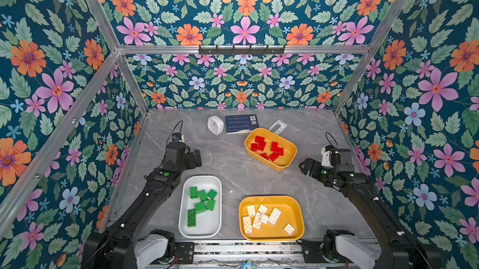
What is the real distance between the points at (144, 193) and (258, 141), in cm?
65.2
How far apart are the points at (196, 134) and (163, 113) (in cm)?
27.3
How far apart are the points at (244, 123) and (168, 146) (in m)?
0.58
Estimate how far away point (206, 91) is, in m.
1.16
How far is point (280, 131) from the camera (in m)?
1.10
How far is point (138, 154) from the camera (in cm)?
103.7
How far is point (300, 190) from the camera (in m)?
0.91
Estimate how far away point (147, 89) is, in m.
1.14
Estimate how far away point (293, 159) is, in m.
0.94
